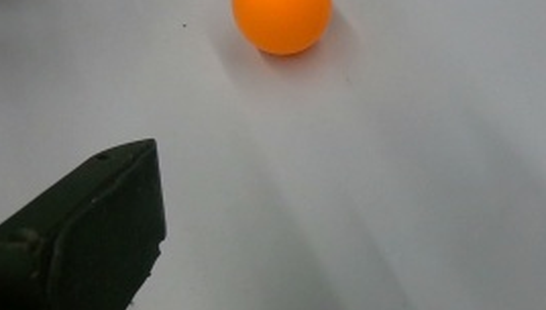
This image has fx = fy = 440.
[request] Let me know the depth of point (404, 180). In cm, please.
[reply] about 16.2 centimeters
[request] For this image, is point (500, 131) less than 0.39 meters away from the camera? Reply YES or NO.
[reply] YES
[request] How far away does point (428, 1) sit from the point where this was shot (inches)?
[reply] about 7.7 inches
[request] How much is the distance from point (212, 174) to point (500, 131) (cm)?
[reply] about 11.3 centimeters
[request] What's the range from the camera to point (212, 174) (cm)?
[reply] about 17.1 centimeters
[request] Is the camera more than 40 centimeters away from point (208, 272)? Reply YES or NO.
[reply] NO
